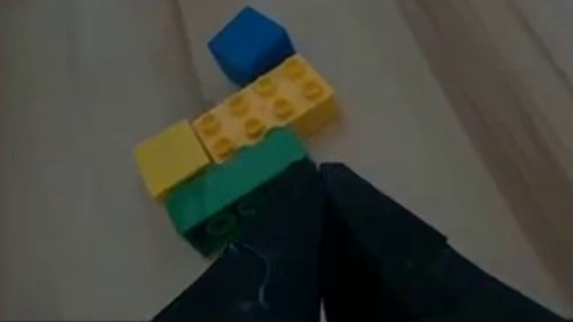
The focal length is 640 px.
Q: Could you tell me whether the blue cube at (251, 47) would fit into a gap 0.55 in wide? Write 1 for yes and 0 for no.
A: 0
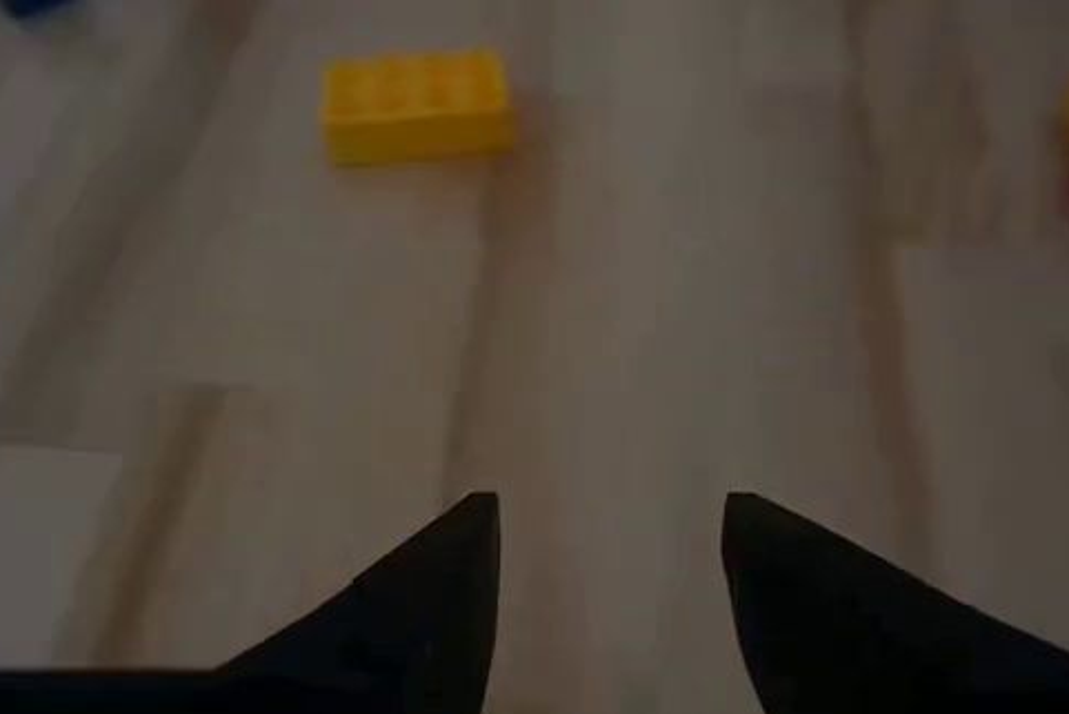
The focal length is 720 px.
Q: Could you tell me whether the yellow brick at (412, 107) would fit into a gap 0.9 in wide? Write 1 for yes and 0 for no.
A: 0
